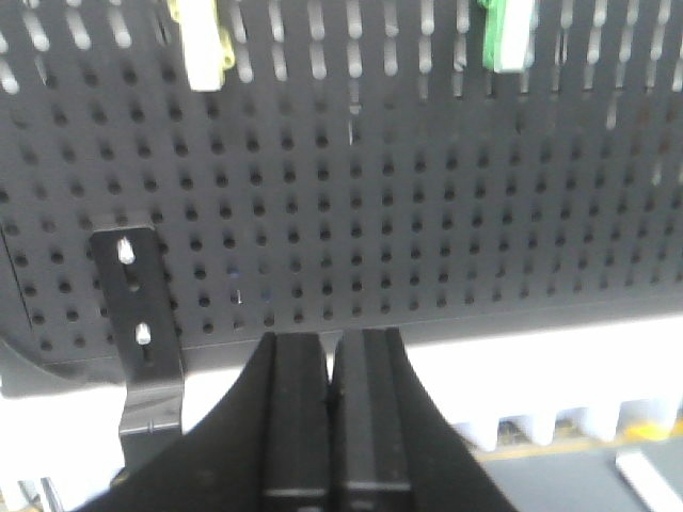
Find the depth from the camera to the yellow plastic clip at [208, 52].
about 20.9 cm
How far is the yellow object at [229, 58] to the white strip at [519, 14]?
about 12.1 cm
